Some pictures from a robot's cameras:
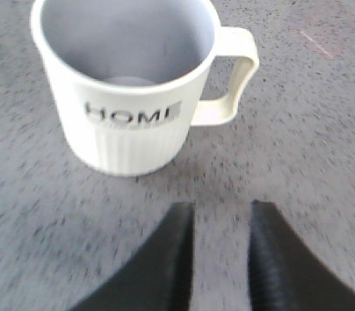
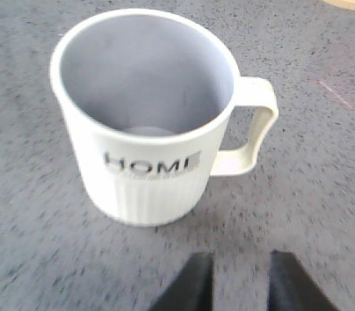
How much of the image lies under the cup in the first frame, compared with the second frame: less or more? more
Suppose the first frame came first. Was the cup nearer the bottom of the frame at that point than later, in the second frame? no
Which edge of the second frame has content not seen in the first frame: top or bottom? top
